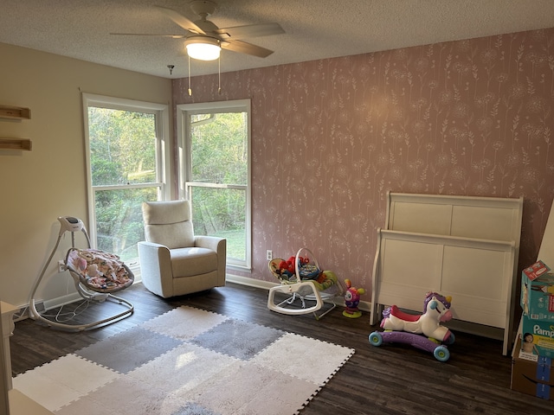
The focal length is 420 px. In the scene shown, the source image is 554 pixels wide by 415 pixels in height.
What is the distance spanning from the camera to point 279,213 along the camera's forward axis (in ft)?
14.9

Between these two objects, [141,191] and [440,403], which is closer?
[440,403]

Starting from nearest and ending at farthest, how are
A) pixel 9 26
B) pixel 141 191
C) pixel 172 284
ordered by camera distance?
pixel 9 26 → pixel 172 284 → pixel 141 191

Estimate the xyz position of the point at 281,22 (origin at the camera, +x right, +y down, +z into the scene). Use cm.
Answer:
(3, -132, 297)

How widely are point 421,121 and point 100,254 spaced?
321cm

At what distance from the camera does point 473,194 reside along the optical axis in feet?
11.4

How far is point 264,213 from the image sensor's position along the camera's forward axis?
4.65 meters

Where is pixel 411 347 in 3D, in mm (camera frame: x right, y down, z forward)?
(1045, 1086, 3232)

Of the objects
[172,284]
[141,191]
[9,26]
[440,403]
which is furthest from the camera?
[141,191]

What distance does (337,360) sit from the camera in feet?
9.82

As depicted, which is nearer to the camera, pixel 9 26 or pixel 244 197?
pixel 9 26

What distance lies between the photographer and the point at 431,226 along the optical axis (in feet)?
11.7

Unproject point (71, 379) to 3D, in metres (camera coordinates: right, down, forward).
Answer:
(-1.34, 1.12, 2.71)

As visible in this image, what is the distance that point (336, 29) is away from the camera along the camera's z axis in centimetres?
315

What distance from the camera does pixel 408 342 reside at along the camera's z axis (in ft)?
10.4

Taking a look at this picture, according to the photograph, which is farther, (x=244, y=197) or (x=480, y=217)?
(x=244, y=197)

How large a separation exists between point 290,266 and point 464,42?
8.05ft

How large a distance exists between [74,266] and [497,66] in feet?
12.8

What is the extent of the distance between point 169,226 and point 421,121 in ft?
9.38

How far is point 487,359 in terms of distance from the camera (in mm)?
3061

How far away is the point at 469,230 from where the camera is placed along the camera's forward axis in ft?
11.2

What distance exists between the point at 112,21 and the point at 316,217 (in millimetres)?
2503

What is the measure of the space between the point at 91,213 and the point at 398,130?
320 cm
